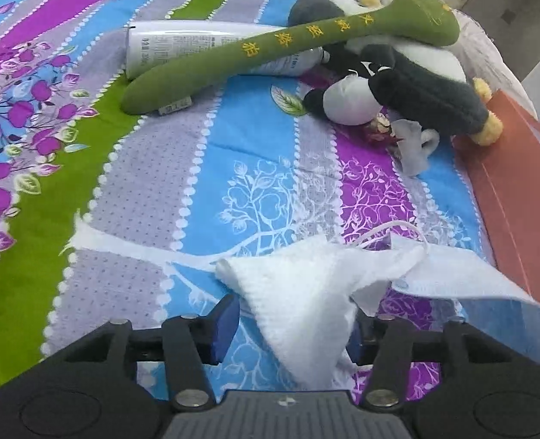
the white bottle at (186,42) camera range (centimeters) = 25.7
the white face mask at (306,293) ↔ the white bottle at (186,42) distance (centimeters) = 24.2
camera proximity the white face mask at (306,293) vs the long green plush at (290,42) = white face mask
the spot at pixel (501,256) depth value (centimeters) = 29.4
